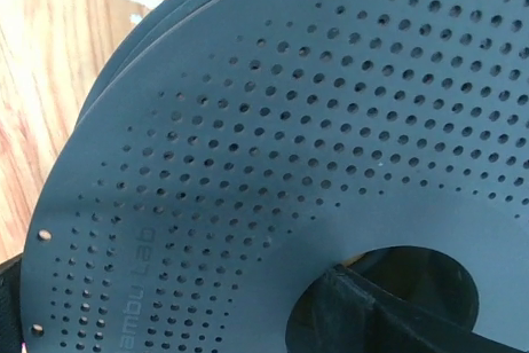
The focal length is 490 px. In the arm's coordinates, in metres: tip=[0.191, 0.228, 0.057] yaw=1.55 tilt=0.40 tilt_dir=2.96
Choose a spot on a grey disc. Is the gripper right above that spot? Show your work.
Grey disc: pixel (415, 95)
Spot straight below the gripper: (173, 266)
Error right in the image ≈ 0.052 m
Error up in the image ≈ 0.058 m
Image right, in the arm's axes = (cos(yaw), sin(yaw)) = (cos(1.55), sin(1.55)) = (0.021, 1.000)
Image up, in the arm's axes = (-sin(yaw), cos(yaw)) = (-1.000, 0.021)
Move = error right × image right + error up × image up = 0.052 × (0.021, 1.000) + 0.058 × (-1.000, 0.021) = (-0.057, 0.053) m
Goal = tip + move = (0.191, 0.228) + (-0.057, 0.053) = (0.134, 0.281) m
Distance to move = √((-0.057)² + 0.053²) = 0.078 m
Lined up (within 0.02 m)? 0.078 ≥ 0.02, so no
